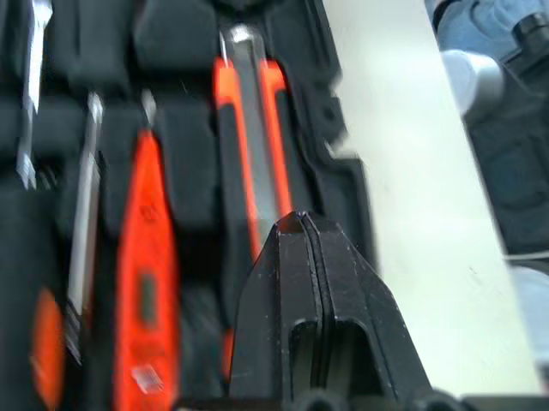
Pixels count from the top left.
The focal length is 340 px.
Distance between the surface at <138, 383> and the utility knife at <250, 163> please
Give it in centimeters. Leave out the unit.

7.9

How far into the scene is the slim orange screwdriver at <141, 258>, counting from the camera (centimeters)? Leave out the unit.

10.9

What's the distance from my viewpoint to the utility knife at <250, 163> (centimeters)? Leave out the unit.

12.4

Tell me the distance between the slim orange screwdriver at <141, 258> and the surface at <73, 338>. Give it in centimeters. Leave out the unit.

3.1

What's the z-distance of the surface at <301, 288> from the camera (centimeters)? Leave out the unit.

6.4

what is distance between the surface at <167, 313> and the surface at <43, 177>
Give it in centimeters. Leave out the unit.

6.4

